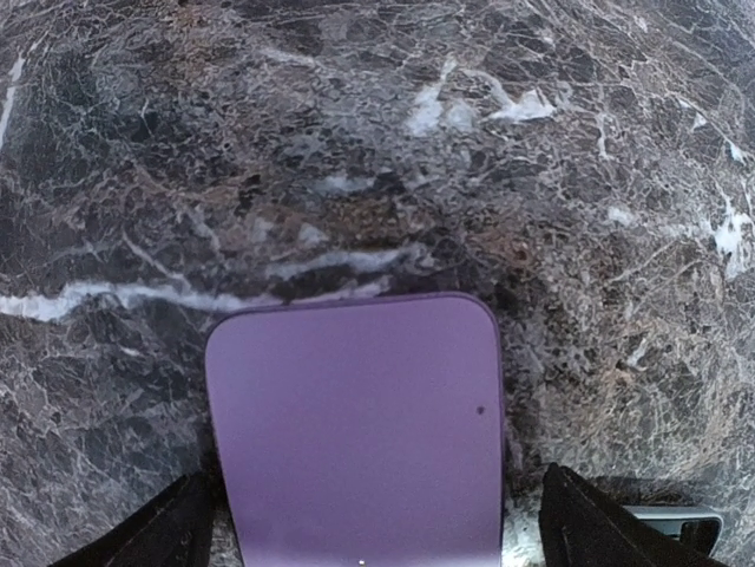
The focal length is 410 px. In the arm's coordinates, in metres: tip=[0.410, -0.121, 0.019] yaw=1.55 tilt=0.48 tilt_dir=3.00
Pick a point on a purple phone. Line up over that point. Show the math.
Purple phone: pixel (355, 437)
Where the gripper would land: (378, 500)
Offset right in the picture ≈ -0.005 m
Offset up in the picture ≈ 0.019 m
Picture right, in the arm's axes = (cos(yaw), sin(yaw)) = (cos(1.55), sin(1.55)) = (0.021, 1.000)
Picture up, in the arm's axes = (-sin(yaw), cos(yaw)) = (-1.000, 0.021)
Move = offset right × picture right + offset up × picture up = -0.005 × (0.021, 1.000) + 0.019 × (-1.000, 0.021) = (-0.019, -0.005) m
Goal = tip + move = (0.410, -0.121) + (-0.019, -0.005) = (0.391, -0.126) m
Distance to move = √((-0.019)² + (-0.005)²) = 0.01965 m
Lined up to begin with (within 0.02 m)? 0.01965 < 0.02, so yes
